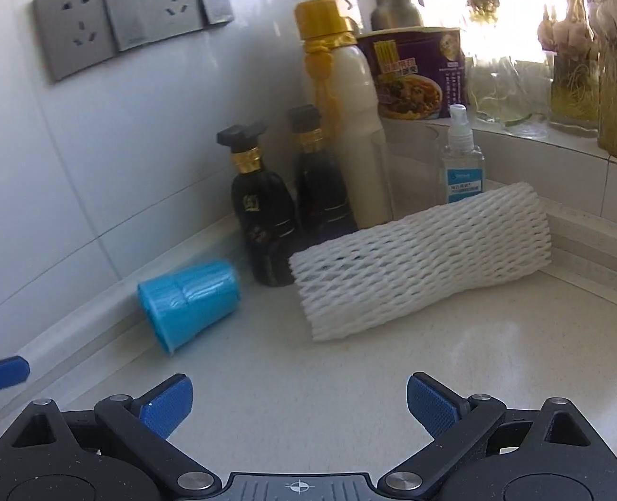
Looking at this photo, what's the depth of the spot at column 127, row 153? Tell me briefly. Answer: Around 26.3 cm.
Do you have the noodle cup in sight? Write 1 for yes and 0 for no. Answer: 1
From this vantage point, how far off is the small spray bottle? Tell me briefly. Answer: About 27.3 cm.
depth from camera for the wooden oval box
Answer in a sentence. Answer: I can't find the wooden oval box in this picture.
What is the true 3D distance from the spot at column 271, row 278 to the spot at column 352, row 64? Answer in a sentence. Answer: That's roughly 20.9 cm.
